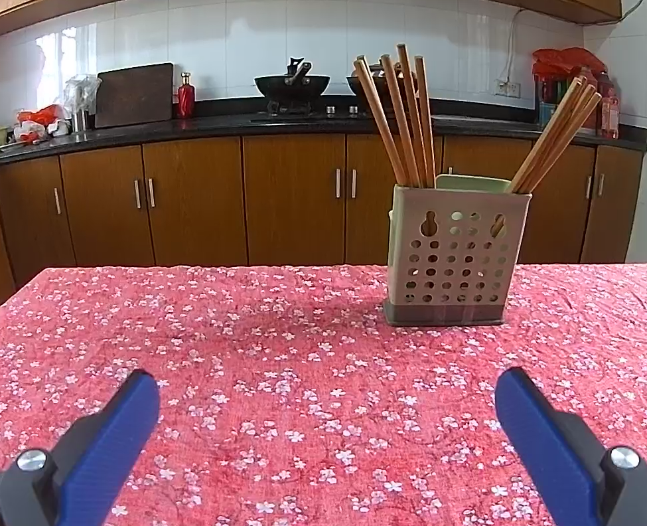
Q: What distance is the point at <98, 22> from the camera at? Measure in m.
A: 1.653 meters
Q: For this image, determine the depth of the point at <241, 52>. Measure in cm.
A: 181.2 centimeters
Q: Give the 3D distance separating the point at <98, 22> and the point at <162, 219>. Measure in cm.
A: 125.3 centimeters
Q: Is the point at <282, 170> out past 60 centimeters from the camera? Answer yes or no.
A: yes
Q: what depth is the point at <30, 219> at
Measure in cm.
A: 143.7 centimeters
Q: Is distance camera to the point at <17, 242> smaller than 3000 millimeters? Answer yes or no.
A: yes
